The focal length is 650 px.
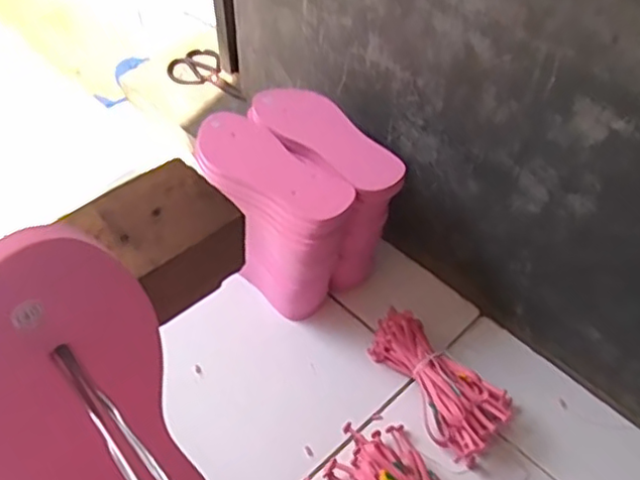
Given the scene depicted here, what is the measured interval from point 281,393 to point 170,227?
638 mm

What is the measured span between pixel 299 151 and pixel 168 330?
302 millimetres

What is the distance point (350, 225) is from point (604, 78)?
331 mm

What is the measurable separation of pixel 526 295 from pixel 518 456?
0.655 feet

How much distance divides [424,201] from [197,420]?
430 mm

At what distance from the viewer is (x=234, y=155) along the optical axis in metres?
0.817

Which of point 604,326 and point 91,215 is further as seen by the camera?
point 604,326

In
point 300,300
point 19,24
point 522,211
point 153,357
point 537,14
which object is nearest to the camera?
point 153,357

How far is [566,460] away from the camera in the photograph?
2.569 feet

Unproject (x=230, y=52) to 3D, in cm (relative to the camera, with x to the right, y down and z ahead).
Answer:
(-15.7, -32.9, 113.6)

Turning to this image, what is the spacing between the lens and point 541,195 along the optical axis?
29.34 inches

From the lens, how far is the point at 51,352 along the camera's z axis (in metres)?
0.240

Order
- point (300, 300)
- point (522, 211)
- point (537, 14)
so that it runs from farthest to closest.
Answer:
point (300, 300), point (522, 211), point (537, 14)

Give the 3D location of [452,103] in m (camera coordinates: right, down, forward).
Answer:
(0.160, -0.164, 0.778)

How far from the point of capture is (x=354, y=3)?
81.0 centimetres

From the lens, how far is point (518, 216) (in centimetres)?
78.4

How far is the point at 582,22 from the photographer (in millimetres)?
601

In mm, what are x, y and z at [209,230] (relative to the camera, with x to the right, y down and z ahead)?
(-50, -4, 291)

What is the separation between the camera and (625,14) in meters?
0.564

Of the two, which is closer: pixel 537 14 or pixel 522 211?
pixel 537 14

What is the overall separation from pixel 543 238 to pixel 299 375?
1.223ft

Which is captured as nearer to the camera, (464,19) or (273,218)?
(464,19)

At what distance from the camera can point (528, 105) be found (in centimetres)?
69.7
